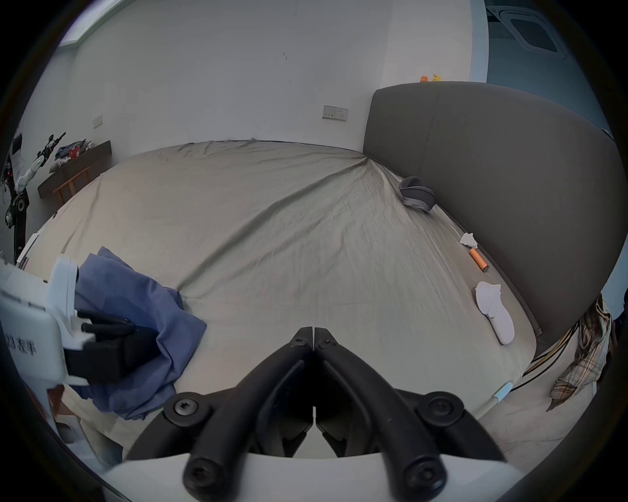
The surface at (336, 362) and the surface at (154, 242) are 38 cm apart.
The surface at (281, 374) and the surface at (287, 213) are 36 cm apart.
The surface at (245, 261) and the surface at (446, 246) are 44 cm apart.
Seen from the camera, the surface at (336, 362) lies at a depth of 7 cm.
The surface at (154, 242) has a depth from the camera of 27 cm.
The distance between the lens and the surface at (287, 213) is 39 cm.
